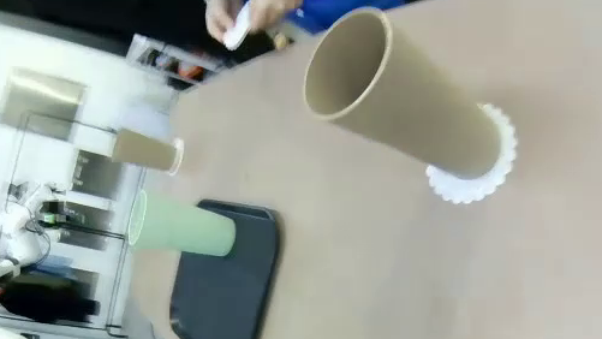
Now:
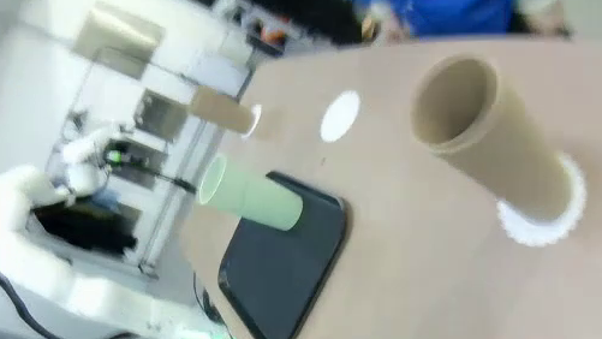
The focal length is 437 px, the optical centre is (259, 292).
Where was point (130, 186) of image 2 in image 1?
[81, 250]
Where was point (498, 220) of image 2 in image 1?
[430, 187]
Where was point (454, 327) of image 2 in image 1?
[410, 313]
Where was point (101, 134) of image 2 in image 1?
[34, 198]
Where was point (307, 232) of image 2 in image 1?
[243, 252]
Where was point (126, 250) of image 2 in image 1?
[90, 315]
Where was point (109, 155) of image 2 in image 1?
[44, 218]
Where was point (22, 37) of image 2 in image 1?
out of view
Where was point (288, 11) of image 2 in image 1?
[201, 44]
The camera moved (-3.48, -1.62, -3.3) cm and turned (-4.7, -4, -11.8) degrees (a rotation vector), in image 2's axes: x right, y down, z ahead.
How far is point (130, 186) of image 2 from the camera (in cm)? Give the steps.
Match in image 1: (81, 250)
Lens distortion: too large to triangulate
Estimated depth ≈ 411.0 cm
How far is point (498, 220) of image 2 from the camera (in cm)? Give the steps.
Match in image 1: (430, 187)
Lens distortion: too large to triangulate
Estimated depth ≈ 38.9 cm
